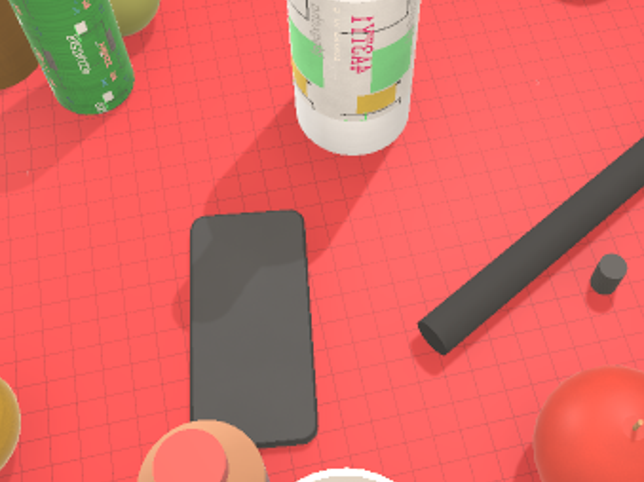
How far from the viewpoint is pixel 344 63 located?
1.677 feet

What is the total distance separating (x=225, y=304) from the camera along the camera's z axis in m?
0.547

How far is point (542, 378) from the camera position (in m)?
0.530

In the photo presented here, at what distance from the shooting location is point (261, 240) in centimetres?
56.5

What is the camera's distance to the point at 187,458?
1.299ft

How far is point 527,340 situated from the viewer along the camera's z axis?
54.0 cm

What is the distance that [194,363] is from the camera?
0.532 meters
